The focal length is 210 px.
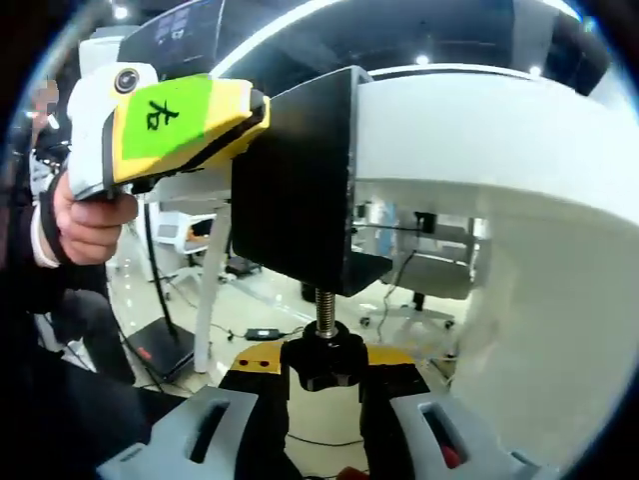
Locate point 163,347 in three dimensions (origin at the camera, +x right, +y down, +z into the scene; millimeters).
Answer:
(-762, 493, 656)

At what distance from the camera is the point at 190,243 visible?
3.980ft

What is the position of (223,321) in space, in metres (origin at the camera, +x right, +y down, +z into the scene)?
(-0.642, 0.493, 1.107)

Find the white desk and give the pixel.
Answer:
(469, 120)

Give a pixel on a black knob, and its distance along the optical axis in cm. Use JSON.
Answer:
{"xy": [322, 353], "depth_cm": 8.5}

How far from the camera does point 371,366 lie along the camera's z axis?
76mm

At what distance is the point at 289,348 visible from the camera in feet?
0.303

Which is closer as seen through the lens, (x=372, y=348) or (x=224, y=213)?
(x=372, y=348)

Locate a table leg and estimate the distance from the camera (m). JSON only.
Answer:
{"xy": [211, 271], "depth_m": 0.622}

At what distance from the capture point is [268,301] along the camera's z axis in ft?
4.697

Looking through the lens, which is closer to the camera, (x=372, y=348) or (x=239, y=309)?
(x=372, y=348)

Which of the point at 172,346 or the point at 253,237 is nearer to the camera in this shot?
the point at 253,237

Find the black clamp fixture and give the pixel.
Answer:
(295,190)

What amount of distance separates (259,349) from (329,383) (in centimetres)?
3.7

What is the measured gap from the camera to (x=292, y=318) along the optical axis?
4.071 feet

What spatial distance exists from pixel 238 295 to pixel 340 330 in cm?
159.1

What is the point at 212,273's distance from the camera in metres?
0.624

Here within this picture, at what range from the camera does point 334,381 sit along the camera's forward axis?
8.1 centimetres

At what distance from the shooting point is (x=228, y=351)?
855 mm

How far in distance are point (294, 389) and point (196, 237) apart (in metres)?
1.161

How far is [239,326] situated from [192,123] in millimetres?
1267
